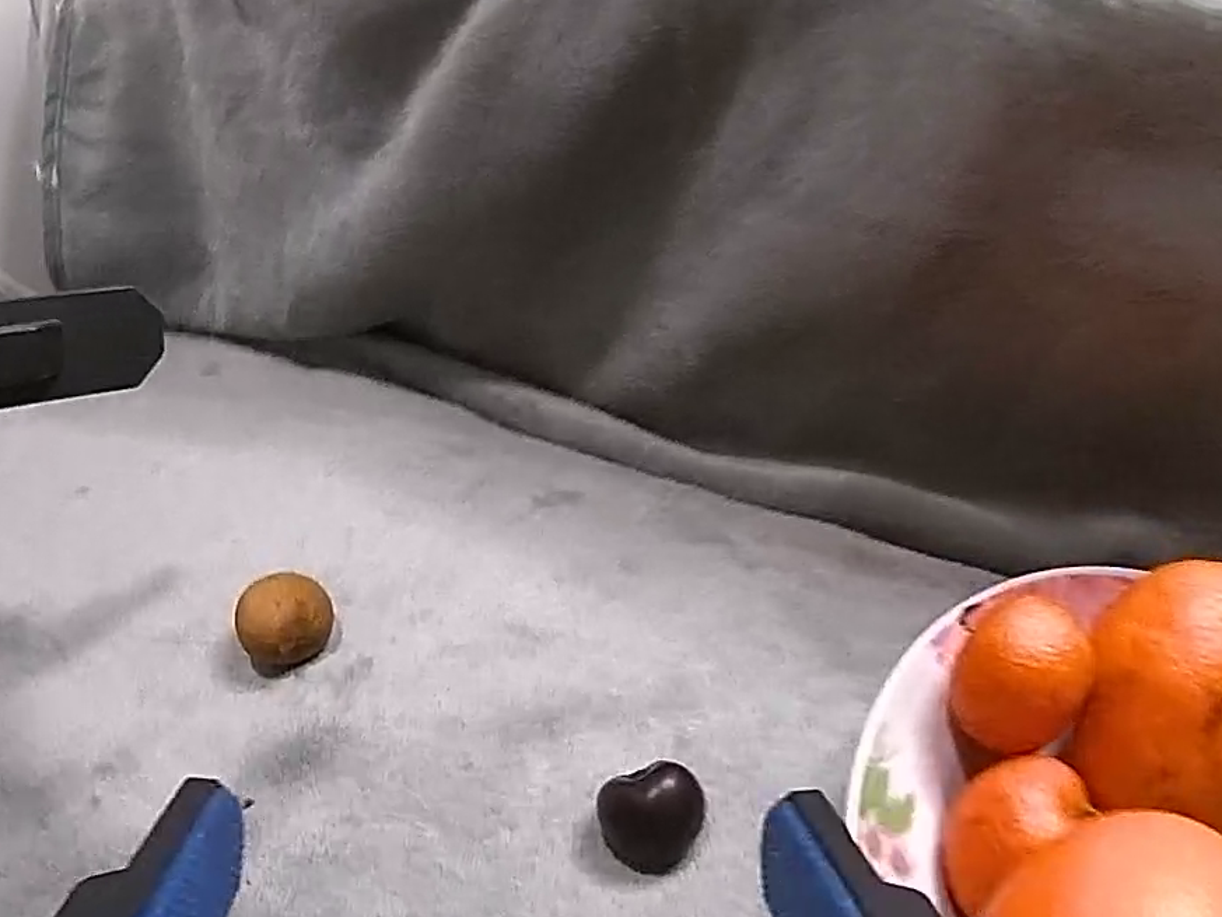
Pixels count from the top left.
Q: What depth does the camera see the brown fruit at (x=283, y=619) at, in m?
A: 0.236 m
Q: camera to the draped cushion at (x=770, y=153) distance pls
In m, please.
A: 0.216 m
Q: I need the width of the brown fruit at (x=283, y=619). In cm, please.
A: 3.0 cm
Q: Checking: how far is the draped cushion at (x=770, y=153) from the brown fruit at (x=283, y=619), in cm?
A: 19.2 cm
